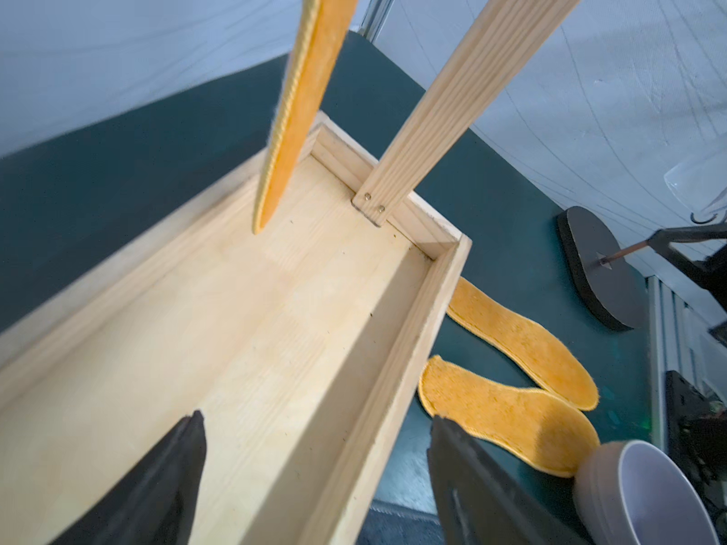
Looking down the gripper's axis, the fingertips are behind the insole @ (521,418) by 0.157 meters.
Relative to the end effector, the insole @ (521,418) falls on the right.
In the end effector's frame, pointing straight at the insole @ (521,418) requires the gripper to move down.
